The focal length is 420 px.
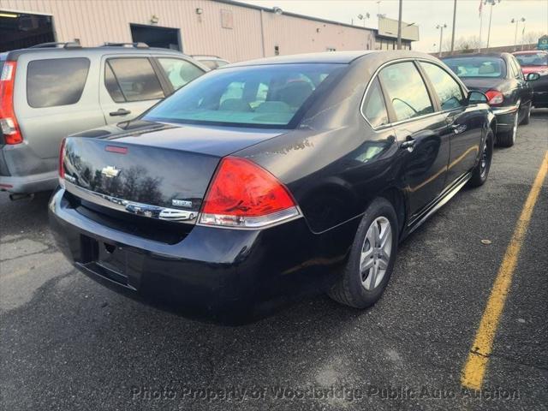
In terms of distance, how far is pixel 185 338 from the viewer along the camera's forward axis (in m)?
2.42

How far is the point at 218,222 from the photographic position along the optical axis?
5.82 feet

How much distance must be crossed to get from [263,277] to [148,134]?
101 centimetres

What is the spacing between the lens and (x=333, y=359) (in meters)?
2.19

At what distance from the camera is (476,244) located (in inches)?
136

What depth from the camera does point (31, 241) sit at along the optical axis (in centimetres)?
396

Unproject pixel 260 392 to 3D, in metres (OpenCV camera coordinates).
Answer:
(-0.06, 0.90, 2.00)

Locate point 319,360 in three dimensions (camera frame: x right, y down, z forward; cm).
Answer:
(24, 82, 219)

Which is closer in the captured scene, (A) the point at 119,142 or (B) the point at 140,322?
(A) the point at 119,142

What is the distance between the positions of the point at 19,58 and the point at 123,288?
10.7ft

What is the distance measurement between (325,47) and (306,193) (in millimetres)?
29066

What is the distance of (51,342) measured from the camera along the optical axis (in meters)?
2.44

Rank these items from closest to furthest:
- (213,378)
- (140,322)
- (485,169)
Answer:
(213,378)
(140,322)
(485,169)

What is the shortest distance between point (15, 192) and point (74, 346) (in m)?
2.28

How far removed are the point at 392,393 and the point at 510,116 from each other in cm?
625

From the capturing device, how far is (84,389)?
2059 mm

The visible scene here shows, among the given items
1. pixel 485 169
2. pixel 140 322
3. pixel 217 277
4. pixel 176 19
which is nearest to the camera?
pixel 217 277

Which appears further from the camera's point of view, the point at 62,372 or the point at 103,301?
the point at 103,301

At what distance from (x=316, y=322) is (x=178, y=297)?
99 cm

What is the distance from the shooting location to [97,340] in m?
2.44

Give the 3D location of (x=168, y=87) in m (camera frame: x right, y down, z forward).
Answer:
(-1.37, -1.52, 5.39)

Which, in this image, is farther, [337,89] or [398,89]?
[398,89]

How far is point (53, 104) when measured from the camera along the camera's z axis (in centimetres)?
424
